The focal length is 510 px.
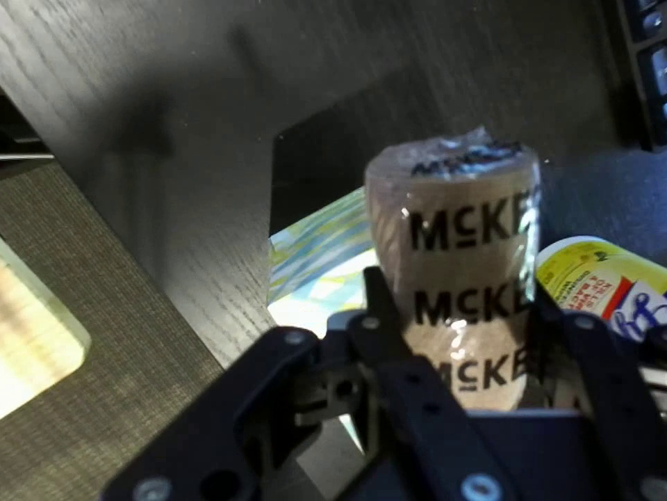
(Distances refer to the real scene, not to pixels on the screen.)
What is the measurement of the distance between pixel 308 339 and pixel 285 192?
0.280 m

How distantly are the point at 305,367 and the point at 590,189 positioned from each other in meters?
0.383

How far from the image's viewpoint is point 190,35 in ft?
1.146

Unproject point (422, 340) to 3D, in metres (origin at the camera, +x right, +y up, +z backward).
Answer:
(0.025, -0.025, -0.141)

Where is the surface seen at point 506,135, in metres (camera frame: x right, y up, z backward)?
(0.136, 0.091, -0.395)

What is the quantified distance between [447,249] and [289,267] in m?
0.188

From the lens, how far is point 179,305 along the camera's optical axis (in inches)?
16.04

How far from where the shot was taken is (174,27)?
1.138 feet

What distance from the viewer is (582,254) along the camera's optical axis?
387 mm

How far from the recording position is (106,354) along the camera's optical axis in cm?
122.3

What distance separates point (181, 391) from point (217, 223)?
995 mm

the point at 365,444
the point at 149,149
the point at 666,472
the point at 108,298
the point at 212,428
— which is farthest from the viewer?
the point at 108,298

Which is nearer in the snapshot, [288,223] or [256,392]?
[256,392]

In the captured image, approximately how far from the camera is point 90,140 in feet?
1.188

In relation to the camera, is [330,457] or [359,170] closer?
[359,170]

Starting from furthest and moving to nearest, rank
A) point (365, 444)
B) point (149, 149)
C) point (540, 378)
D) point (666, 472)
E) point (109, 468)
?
point (109, 468)
point (149, 149)
point (540, 378)
point (365, 444)
point (666, 472)

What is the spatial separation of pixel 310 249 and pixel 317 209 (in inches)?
3.21

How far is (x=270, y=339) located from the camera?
0.387 feet

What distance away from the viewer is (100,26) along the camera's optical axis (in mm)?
342

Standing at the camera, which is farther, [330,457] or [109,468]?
[109,468]

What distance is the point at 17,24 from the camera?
336mm

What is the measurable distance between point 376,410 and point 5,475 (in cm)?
150.7

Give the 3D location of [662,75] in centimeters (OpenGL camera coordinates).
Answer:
(24.0, 12.8, -36.2)
